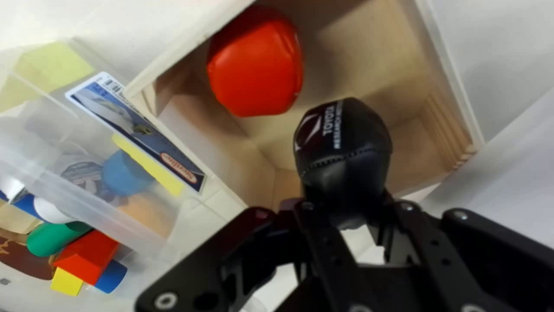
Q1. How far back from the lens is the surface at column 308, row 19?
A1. 7.3 in

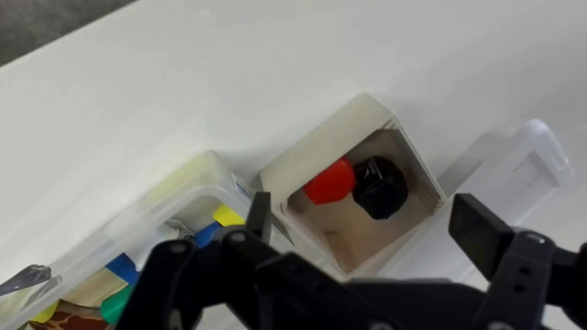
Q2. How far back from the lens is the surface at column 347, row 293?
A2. 3.2 in

